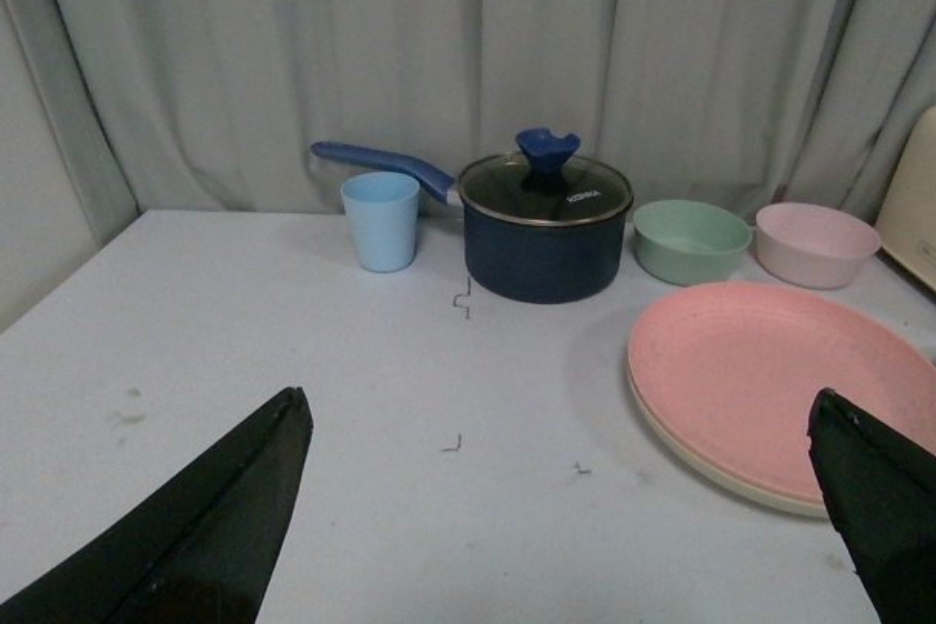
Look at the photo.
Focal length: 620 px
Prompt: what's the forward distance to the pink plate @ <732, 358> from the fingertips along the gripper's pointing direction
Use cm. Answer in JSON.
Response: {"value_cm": 31.7}

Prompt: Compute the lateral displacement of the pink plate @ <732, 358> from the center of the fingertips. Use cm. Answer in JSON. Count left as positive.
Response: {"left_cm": -18.9}

